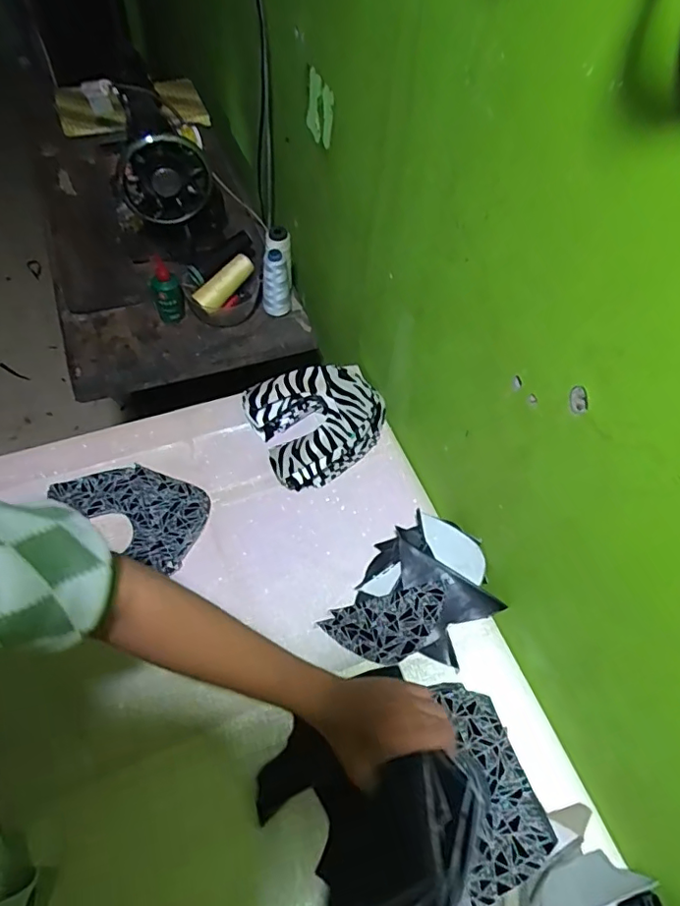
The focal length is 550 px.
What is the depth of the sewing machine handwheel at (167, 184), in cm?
84.8
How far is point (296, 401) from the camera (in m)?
0.741
